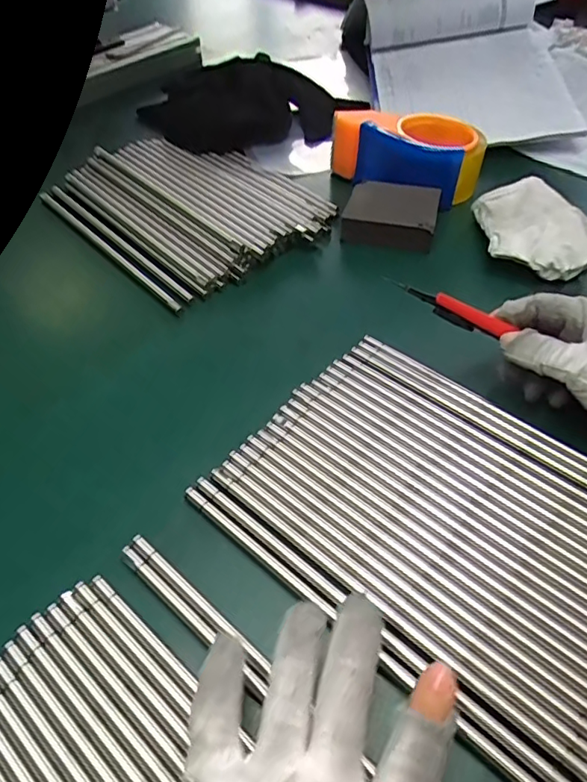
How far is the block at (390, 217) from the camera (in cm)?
49.7
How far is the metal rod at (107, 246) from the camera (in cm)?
49.3
